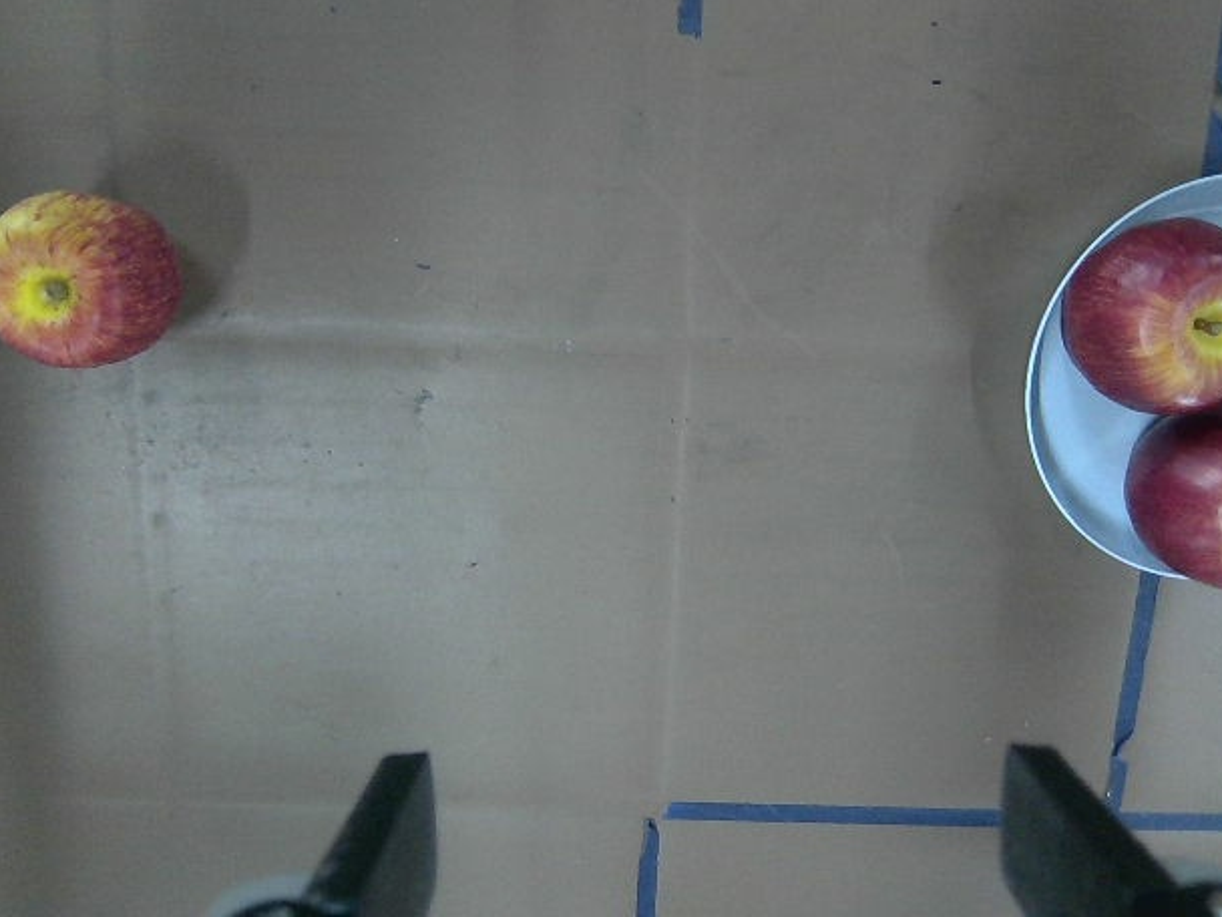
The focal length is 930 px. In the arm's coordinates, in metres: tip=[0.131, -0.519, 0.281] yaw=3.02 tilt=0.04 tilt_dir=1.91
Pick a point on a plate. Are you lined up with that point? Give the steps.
Plate: at (1084, 433)
Spot straight below the gripper: (662, 475)
Offset right in the picture ≈ 0.197 m
Offset up in the picture ≈ 0.016 m
Picture right, in the arm's axes = (cos(yaw), sin(yaw)) = (cos(3.02), sin(3.02)) = (-0.993, 0.121)
Picture up, in the arm's axes = (-sin(yaw), cos(yaw)) = (-0.121, -0.993)
Move = offset right · picture right + offset up · picture up = 0.197 · (-0.993, 0.121) + 0.016 · (-0.121, -0.993) = (-0.198, 0.008) m
Target = tip + move = (0.131, -0.519) + (-0.198, 0.008) = (-0.067, -0.511) m
Distance to move = √((-0.198)² + 0.008²) = 0.198 m
Lined up (within 0.02 m)? 0.198 ≥ 0.02, so no
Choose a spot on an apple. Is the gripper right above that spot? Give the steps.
Apple: at (87, 264)
Spot straight below the gripper: (662, 475)
Offset right in the picture ≈ -0.220 m
Offset up in the picture ≈ 0.101 m
Picture right, in the arm's axes = (cos(yaw), sin(yaw)) = (cos(3.02), sin(3.02)) = (-0.993, 0.121)
Picture up, in the arm's axes = (-sin(yaw), cos(yaw)) = (-0.121, -0.993)
Move = offset right · picture right + offset up · picture up = -0.220 · (-0.993, 0.121) + 0.101 · (-0.121, -0.993) = (0.206, -0.127) m
Target = tip + move = (0.131, -0.519) + (0.206, -0.127) = (0.337, -0.646) m
Distance to move = √(0.206² + (-0.127)²) = 0.242 m
Lined up (within 0.02 m)? 0.242 ≥ 0.02, so no
